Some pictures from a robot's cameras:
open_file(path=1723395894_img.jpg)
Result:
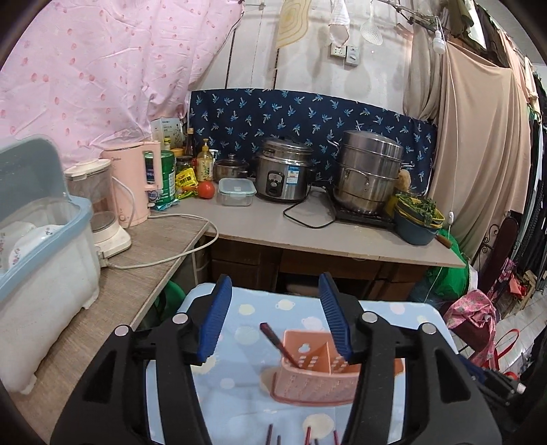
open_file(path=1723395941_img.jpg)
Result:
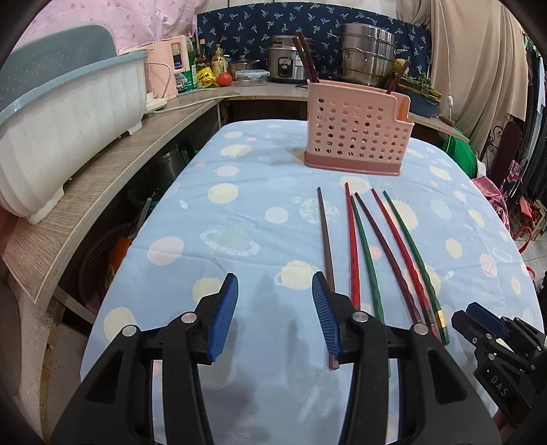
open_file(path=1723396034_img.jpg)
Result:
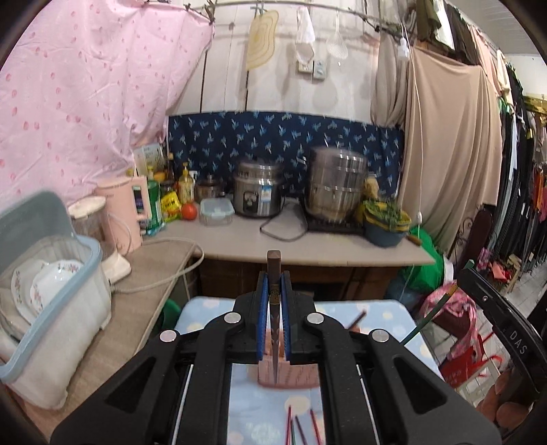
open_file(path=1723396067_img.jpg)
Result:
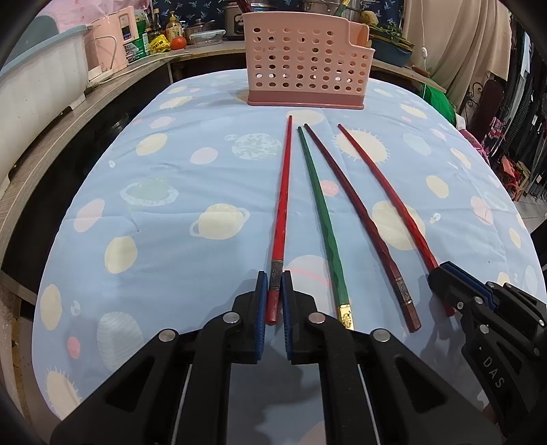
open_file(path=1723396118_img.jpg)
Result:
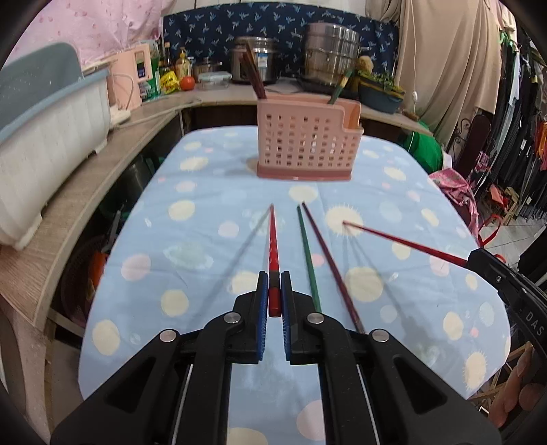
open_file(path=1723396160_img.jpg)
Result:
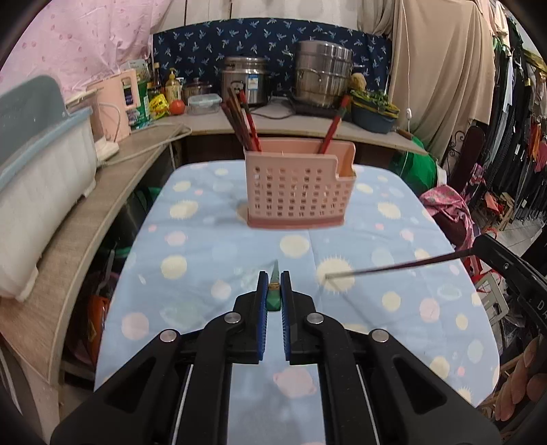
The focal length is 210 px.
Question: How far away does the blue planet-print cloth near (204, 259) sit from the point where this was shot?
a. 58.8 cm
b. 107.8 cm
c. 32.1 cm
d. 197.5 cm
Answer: c

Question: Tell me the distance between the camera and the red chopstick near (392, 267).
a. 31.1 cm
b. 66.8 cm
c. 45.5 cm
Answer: a

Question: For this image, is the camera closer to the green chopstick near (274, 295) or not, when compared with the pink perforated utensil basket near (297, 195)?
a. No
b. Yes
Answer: b

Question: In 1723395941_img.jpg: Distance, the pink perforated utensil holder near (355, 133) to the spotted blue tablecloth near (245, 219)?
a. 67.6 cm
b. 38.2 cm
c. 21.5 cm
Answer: c

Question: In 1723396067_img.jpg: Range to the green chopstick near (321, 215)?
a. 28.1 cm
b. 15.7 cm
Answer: b

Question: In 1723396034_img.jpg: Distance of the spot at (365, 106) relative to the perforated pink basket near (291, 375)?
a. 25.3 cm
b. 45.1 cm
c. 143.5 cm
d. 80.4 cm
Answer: c

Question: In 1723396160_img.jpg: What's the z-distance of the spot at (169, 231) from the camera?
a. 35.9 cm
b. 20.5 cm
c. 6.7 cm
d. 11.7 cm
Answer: a

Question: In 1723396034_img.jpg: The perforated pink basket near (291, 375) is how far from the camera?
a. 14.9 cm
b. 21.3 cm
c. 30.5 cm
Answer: c

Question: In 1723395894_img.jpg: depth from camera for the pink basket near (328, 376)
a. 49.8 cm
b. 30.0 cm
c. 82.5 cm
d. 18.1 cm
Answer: d

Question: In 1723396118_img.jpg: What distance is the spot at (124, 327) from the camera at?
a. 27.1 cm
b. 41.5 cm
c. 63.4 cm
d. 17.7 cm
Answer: d

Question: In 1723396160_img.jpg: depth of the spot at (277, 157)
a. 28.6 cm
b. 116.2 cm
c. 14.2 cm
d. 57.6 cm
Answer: a

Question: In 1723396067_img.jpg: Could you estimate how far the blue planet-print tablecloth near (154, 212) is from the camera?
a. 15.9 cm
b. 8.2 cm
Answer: a

